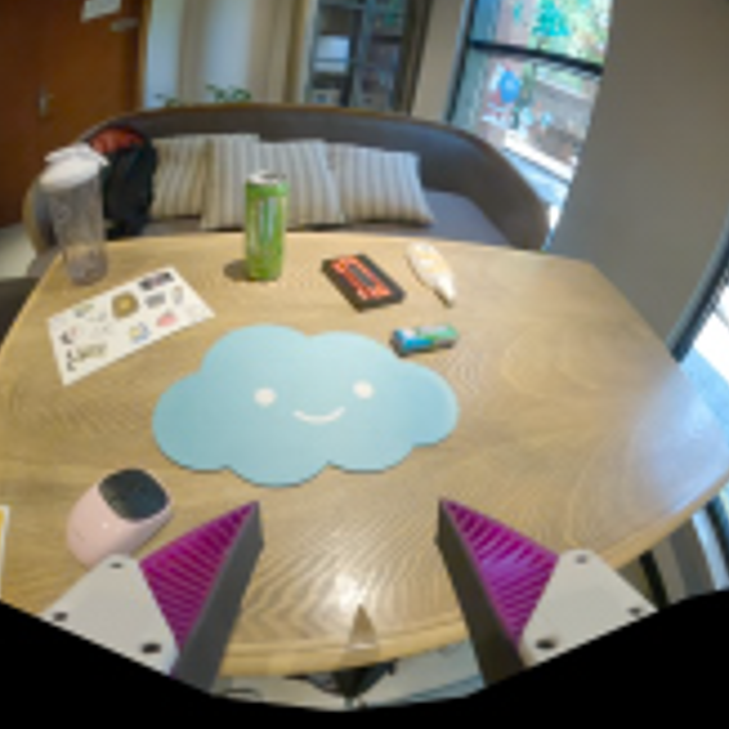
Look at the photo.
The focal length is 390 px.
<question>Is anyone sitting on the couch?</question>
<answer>No, nobody is.</answer>
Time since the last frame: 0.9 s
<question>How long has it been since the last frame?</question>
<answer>0.9 s</answer>
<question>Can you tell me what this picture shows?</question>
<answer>A two-jawed gripper faces a wooden table with a smiling mat and several small items on it, with a cushioned sofa behind.</answer>
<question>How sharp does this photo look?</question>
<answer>It looks rather soft and blurry, with little fine detail.</answer>
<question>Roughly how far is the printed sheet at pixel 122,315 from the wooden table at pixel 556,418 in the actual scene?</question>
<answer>Approximately 57.4 centimetres.</answer>
